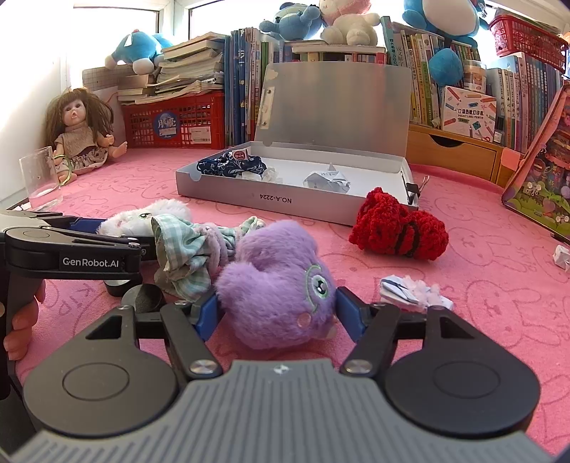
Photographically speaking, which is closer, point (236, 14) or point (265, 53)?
point (265, 53)

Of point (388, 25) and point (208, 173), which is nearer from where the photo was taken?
point (208, 173)

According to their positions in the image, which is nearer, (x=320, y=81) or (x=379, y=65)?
(x=379, y=65)

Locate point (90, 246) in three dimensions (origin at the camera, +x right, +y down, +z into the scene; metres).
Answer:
(-0.100, 0.010, 0.112)

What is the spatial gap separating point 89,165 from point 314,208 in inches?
21.28

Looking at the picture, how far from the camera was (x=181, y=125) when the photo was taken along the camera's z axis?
2.028 feet

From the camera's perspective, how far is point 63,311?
0.151 m

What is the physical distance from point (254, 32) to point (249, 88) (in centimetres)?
13.7

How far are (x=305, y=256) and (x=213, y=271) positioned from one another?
0.201ft

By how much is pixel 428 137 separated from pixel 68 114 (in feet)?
2.631

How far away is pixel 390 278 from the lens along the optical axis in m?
0.169

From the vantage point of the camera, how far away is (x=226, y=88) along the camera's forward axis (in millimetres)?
541

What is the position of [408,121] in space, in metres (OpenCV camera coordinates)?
(0.233, -0.195, 0.424)

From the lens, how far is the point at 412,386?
4.6 cm

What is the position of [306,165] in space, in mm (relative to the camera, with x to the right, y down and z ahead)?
(43, -110, 463)

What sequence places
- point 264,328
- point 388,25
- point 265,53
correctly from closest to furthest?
point 264,328
point 388,25
point 265,53

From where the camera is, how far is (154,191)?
0.362 m

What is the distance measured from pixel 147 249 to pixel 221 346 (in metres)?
0.087

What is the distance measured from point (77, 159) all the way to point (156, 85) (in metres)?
0.276

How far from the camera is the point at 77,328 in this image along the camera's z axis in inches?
5.50

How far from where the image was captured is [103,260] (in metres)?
0.117

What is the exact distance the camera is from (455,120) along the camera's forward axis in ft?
1.351

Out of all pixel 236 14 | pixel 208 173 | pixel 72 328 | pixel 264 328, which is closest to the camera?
pixel 264 328
